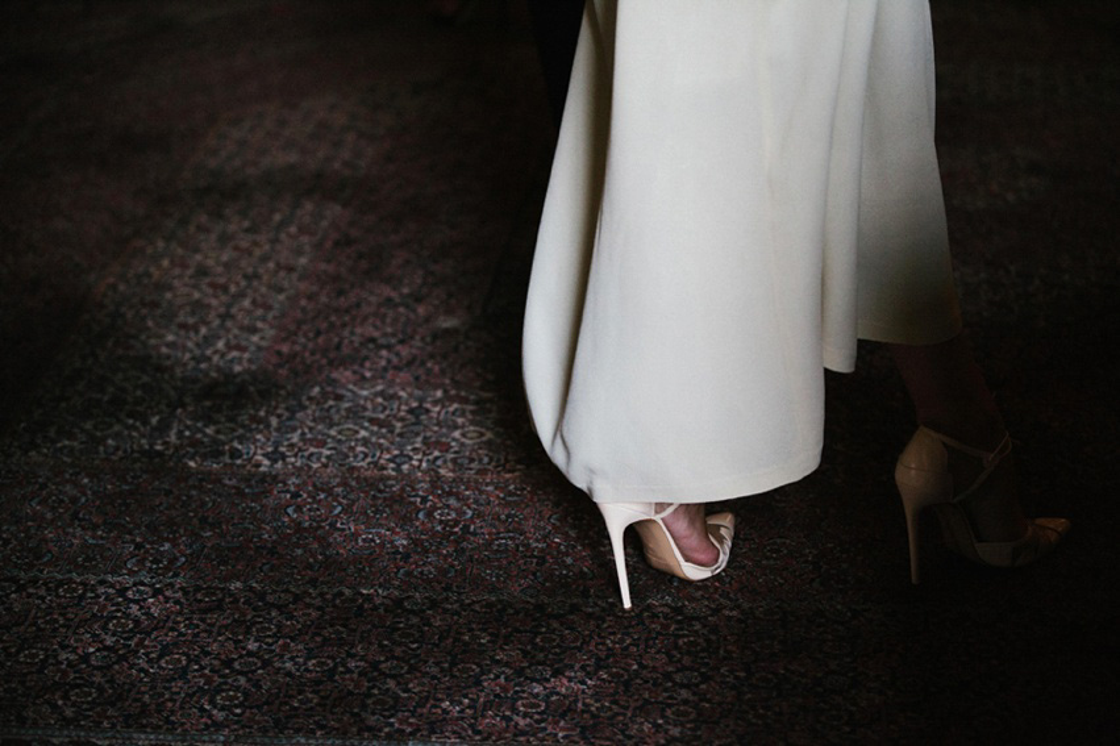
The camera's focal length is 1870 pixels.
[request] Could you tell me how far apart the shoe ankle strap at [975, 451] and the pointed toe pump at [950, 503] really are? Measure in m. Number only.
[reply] 0.08
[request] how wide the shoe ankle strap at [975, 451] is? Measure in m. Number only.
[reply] 0.01
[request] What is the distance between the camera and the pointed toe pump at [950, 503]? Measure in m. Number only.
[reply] 2.14
